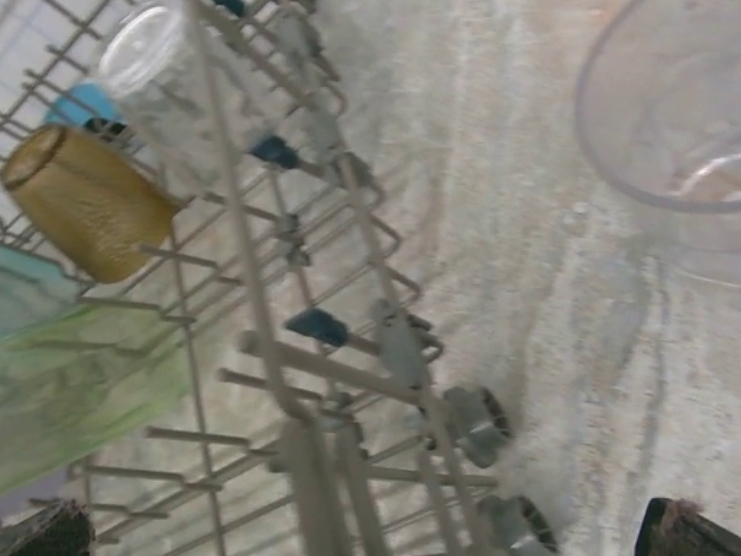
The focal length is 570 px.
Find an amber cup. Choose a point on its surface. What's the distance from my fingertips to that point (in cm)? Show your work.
Where the fingertips would meet: pixel (362, 532), depth ≈ 9.5 cm
Amber cup: pixel (84, 201), depth ≈ 31.6 cm
Ahead = object depth - fingertip depth = 31.6 - 9.5 = 22.1 cm
Right of the fingertips ≈ -15.1 cm
Down from the fingertips ≈ -10.4 cm
Total distance = sqrt(ahead^2 + right^2 + down^2) = sqrt(22.1^2 + (-15.1)^2 + (-10.4)^2) = 28.7 cm
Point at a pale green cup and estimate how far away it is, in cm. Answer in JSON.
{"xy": [19, 404], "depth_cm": 25.8}
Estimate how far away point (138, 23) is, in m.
0.276
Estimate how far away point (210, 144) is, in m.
0.290
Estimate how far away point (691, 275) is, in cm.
22.4
